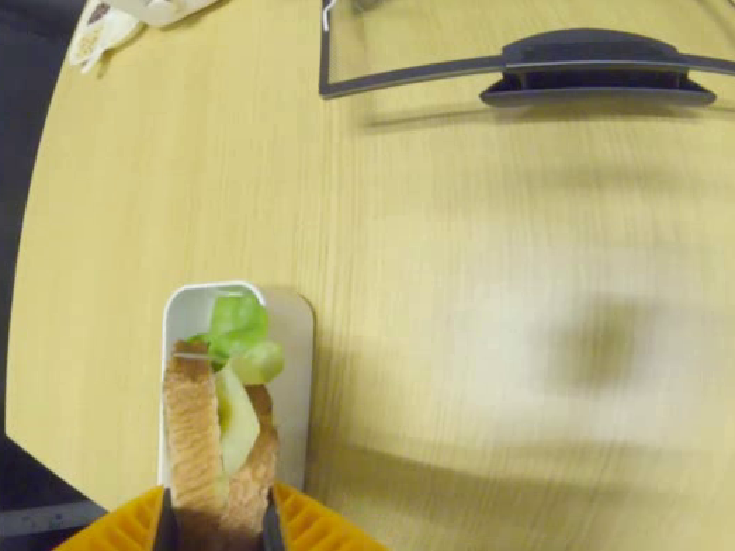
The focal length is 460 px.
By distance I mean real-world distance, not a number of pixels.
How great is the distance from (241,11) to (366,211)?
9.83 inches

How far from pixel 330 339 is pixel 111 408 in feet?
0.587

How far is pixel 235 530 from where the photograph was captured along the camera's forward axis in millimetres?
109

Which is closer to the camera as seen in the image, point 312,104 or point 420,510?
point 420,510

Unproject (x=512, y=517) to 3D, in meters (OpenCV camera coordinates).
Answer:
(0.069, 0.108, 0.161)

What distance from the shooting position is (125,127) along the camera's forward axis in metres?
0.342

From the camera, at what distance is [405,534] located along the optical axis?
0.574 ft

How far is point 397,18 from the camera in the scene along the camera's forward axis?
0.250 metres

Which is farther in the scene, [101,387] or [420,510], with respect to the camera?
[101,387]

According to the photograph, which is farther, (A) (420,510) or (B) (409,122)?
(B) (409,122)

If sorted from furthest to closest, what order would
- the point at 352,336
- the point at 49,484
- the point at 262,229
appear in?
the point at 49,484
the point at 262,229
the point at 352,336

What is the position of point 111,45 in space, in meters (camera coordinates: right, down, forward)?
(-0.234, -0.285, 0.368)

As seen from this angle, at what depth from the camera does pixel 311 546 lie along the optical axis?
0.317ft

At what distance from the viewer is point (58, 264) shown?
13.20 inches

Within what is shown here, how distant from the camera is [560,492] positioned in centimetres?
15.8

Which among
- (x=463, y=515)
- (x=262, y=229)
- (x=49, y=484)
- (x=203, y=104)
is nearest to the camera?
(x=463, y=515)

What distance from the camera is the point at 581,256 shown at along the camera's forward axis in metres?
0.183

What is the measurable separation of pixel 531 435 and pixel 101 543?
160 millimetres

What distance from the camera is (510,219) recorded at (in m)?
0.199

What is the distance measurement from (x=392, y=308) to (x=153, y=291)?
0.163 m

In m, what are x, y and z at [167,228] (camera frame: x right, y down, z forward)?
(-0.130, -0.038, 0.284)

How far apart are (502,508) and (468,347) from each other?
0.259 ft

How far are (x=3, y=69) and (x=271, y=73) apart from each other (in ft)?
2.447
